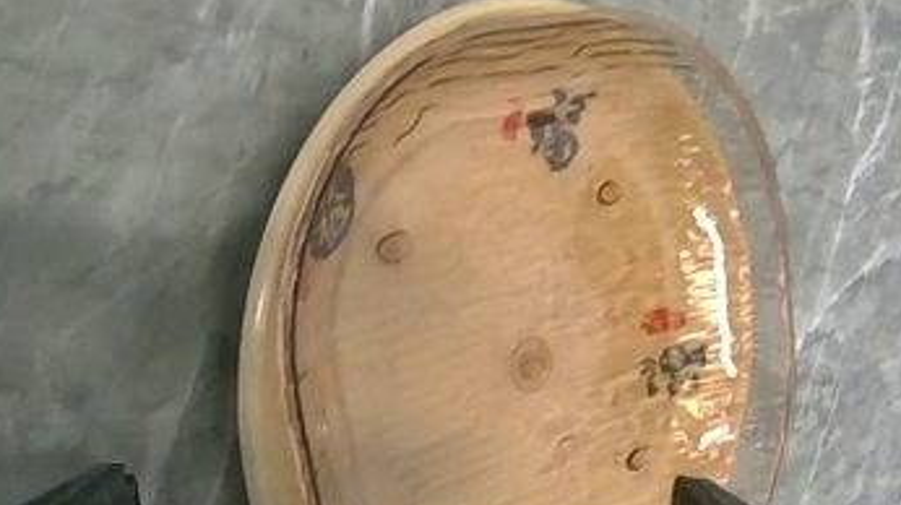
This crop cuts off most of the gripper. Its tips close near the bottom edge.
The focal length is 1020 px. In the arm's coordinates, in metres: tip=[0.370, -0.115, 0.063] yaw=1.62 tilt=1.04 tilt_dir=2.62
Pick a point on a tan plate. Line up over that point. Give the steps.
Tan plate: pixel (516, 295)
Where the gripper would land: (286, 468)
Error right in the picture ~ 0.072 m
Error up in the picture ~ 0.030 m
Picture right, in the arm's axes = (cos(yaw), sin(yaw)) = (cos(1.62), sin(1.62)) = (-0.049, 0.999)
Picture up, in the arm's axes = (-sin(yaw), cos(yaw)) = (-0.999, -0.049)
Move = error right * picture right + error up * picture up = 0.072 * (-0.049, 0.999) + 0.030 * (-0.999, -0.049) = (-0.033, 0.070) m
Target = tip + move = (0.370, -0.115) + (-0.033, 0.070) = (0.337, -0.045) m
Length of the move = sqrt((-0.033)**2 + 0.070**2) = 0.077 m
Lined up to begin with (within 0.02 m)? 0.077 >= 0.02, so no
